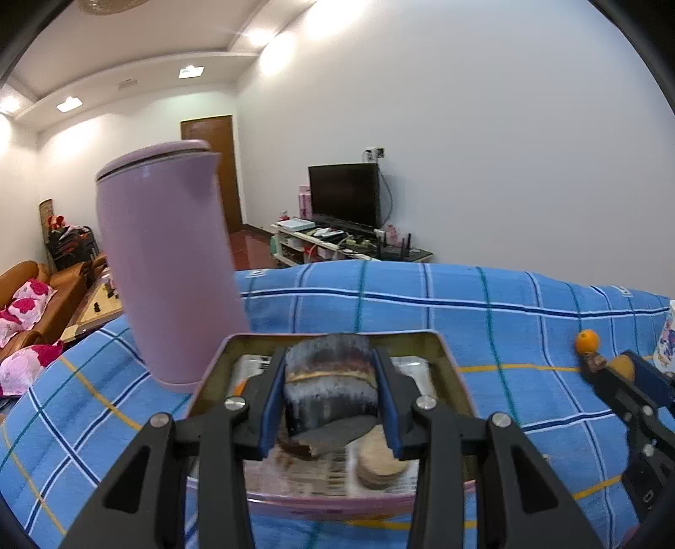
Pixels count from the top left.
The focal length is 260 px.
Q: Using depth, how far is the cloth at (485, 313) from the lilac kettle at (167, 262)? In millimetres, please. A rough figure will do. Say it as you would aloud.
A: three hundred twenty-nine millimetres
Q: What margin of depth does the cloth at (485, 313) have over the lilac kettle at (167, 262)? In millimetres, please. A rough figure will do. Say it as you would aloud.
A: eighty-six millimetres
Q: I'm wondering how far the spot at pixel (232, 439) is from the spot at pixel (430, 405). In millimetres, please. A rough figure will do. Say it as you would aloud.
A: sixty-two millimetres
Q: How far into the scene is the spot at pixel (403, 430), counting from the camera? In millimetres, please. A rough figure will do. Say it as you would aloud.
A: sixty-nine millimetres
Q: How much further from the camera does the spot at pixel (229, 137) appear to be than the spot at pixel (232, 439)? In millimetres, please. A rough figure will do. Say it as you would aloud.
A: three thousand four hundred thirty-one millimetres
